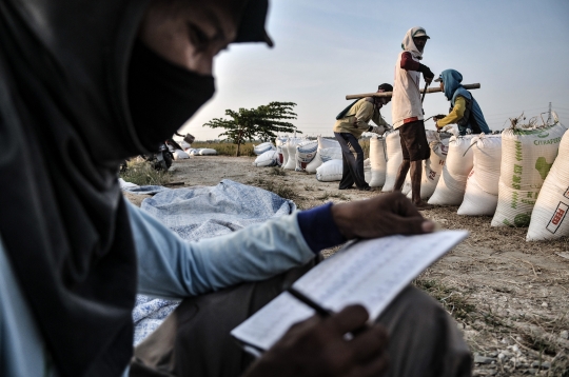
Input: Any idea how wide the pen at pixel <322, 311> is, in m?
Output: 0.010 metres
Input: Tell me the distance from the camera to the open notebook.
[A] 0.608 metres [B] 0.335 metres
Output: [A] 0.608 metres
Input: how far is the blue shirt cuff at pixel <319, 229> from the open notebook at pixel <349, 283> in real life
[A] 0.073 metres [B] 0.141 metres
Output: [B] 0.141 metres
